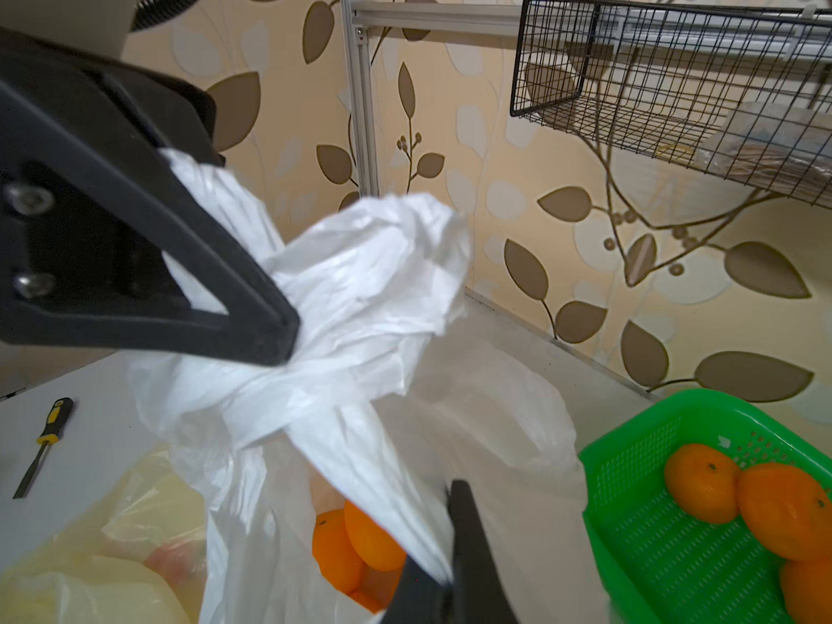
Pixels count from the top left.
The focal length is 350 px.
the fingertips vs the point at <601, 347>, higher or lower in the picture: lower
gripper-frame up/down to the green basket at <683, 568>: down 28 centimeters
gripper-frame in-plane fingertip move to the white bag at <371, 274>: left 2 centimeters, up 6 centimeters
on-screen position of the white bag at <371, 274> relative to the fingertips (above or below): above
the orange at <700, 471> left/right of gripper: right
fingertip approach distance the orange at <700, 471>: 20 centimeters
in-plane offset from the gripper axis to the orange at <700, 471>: right 27 centimeters, down 22 centimeters
